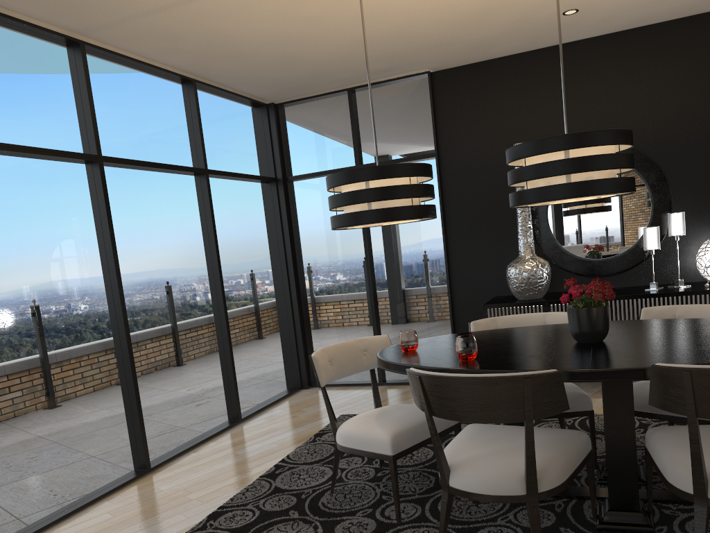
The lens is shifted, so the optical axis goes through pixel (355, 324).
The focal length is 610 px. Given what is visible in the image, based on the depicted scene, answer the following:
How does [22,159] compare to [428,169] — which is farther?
[22,159]

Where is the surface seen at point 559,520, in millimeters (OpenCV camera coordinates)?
(914, 869, 2731)

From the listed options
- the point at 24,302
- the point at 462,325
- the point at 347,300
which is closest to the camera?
the point at 24,302

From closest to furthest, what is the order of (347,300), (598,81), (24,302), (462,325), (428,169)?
(428,169) → (24,302) → (598,81) → (462,325) → (347,300)

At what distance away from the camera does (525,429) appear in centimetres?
224

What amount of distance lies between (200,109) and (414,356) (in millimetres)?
3063

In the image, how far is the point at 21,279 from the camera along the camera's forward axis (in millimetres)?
3292

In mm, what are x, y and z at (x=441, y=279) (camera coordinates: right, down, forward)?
(775, -411, 5492)

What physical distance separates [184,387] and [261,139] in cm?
252

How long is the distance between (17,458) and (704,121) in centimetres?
510

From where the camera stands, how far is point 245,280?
209 inches

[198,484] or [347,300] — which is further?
[347,300]

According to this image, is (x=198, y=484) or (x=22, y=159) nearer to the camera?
(x=22, y=159)

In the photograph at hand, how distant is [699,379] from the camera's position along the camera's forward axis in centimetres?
202

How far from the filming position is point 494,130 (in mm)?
5139

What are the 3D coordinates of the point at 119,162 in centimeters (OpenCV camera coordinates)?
(-151, -105, 393)

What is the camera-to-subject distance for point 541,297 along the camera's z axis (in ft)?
15.8

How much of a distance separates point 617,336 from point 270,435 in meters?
2.66

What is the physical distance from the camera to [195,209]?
4720 mm

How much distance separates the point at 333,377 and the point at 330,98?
3.32 meters

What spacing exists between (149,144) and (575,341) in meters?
3.14

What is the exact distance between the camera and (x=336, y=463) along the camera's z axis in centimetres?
327

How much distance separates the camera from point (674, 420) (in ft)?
9.73
